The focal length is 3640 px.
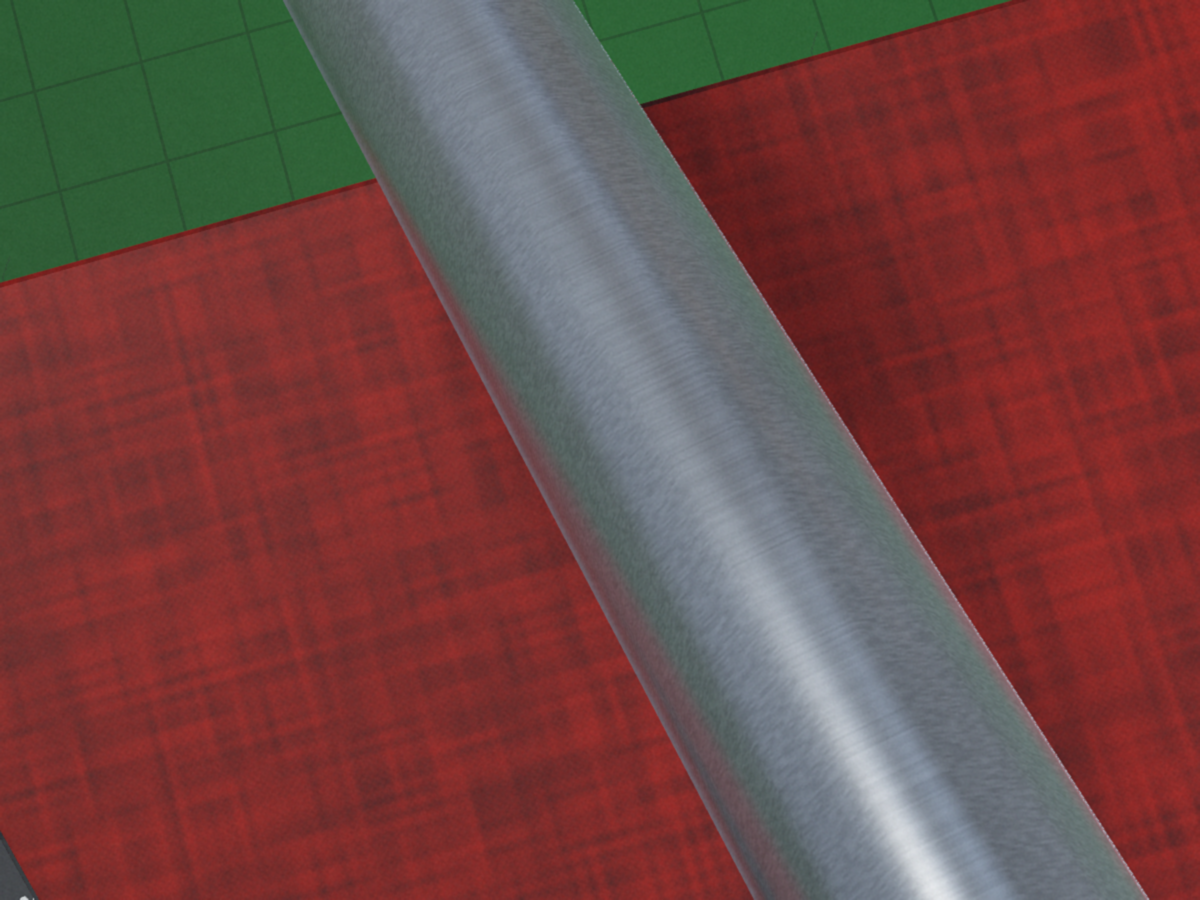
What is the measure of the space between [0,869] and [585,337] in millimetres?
312

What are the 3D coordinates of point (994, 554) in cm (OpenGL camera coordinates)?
(8.9, -2.3, -81.8)

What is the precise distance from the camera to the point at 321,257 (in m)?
0.845

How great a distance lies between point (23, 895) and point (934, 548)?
21.6 centimetres

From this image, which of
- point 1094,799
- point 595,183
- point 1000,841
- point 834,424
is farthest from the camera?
point 1094,799

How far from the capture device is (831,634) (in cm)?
47.9

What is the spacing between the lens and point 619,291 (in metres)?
0.539

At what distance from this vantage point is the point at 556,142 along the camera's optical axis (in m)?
0.567

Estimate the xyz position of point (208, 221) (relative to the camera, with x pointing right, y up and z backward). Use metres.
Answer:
(-0.166, 0.097, -1.543)

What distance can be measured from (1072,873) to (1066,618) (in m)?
0.371

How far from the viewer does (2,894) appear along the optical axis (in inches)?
31.33

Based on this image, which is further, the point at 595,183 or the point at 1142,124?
the point at 1142,124

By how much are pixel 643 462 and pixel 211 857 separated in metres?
0.319

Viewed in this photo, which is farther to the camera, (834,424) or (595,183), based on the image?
(595,183)

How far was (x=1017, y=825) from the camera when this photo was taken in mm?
451

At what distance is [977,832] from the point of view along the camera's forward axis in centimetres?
44.9

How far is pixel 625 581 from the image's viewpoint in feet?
1.675

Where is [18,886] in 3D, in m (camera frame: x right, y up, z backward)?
(-0.127, -0.095, -0.796)

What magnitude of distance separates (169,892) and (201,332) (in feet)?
0.427

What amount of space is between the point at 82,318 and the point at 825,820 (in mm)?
417

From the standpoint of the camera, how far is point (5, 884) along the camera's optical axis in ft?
2.613

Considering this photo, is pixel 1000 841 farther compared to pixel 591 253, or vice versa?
pixel 591 253

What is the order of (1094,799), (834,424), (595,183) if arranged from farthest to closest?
(1094,799) → (595,183) → (834,424)
